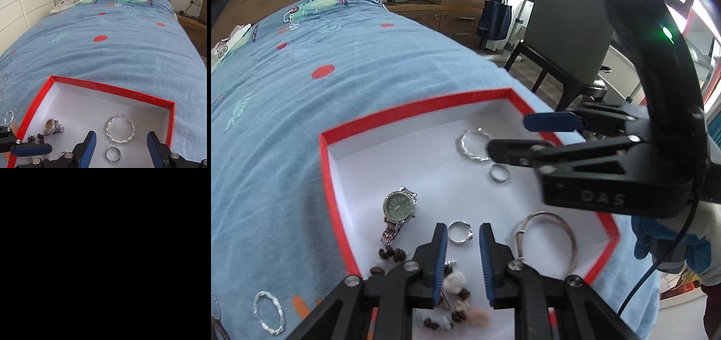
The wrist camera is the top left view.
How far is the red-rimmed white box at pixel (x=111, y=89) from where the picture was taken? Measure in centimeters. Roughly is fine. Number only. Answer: 15
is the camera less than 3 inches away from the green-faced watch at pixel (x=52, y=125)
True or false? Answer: false
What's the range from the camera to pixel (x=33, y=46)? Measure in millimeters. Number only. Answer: 440
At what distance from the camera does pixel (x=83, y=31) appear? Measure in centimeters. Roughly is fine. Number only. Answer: 42
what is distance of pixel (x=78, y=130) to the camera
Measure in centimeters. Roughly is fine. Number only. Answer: 16
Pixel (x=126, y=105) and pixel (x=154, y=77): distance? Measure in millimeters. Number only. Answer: 81
